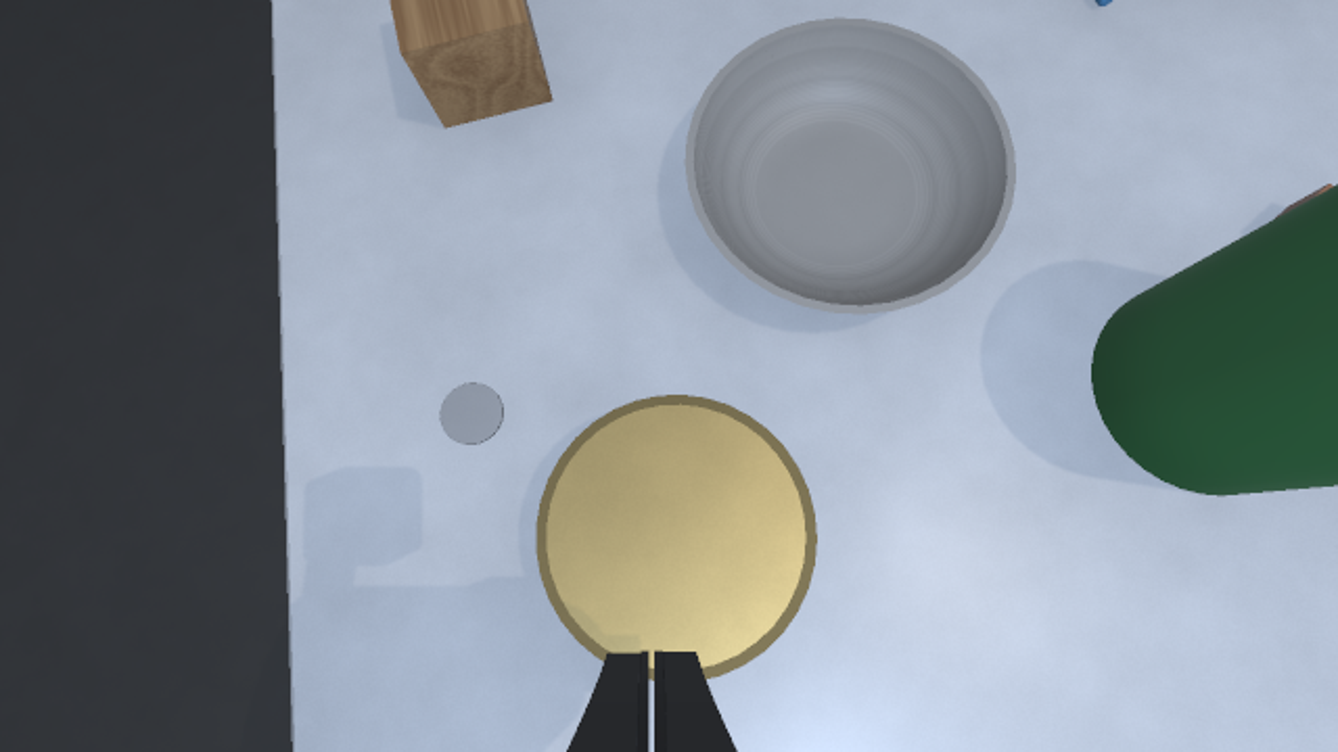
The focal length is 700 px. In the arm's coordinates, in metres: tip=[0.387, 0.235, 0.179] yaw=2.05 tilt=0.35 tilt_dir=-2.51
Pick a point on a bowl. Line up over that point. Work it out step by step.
Bowl: at (849, 166)
Going straight down, the gripper lands at: (669, 612)
Error right in the image ≈ 0.068 m
Error up in the image ≈ 0.160 m
Image right, in the arm's axes = (cos(yaw), sin(yaw)) = (cos(2.05), sin(2.05)) = (-0.461, 0.887)
Image up, in the arm's axes = (-sin(yaw), cos(yaw)) = (-0.887, -0.461)
Move = error right · image right + error up · image up = 0.068 · (-0.461, 0.887) + 0.160 · (-0.887, -0.461) = (-0.173, -0.013) m
New position = tip + move = (0.387, 0.235) + (-0.173, -0.013) = (0.214, 0.222) m
Distance to move = √((-0.173)² + (-0.013)²) = 0.173 m
Lined up before moving (within 0.02 m)? 0.173 ≥ 0.02, so no
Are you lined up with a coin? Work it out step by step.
Coin: at (471, 414)
Going straight down, the gripper lands at: (669, 612)
Error right in the image ≈ -0.072 m
Error up in the image ≈ 0.065 m
Image right, in the arm's axes = (cos(yaw), sin(yaw)) = (cos(2.05), sin(2.05)) = (-0.461, 0.887)
Image up, in the arm's axes = (-sin(yaw), cos(yaw)) = (-0.887, -0.461)
Move = error right · image right + error up · image up = -0.072 · (-0.461, 0.887) + 0.065 · (-0.887, -0.461) = (-0.024, -0.094) m
New position = tip + move = (0.387, 0.235) + (-0.024, -0.094) = (0.363, 0.141) m
Distance to move = √((-0.024)² + (-0.094)²) = 0.097 m
Lined up (within 0.02 m)? 0.097 ≥ 0.02, so no
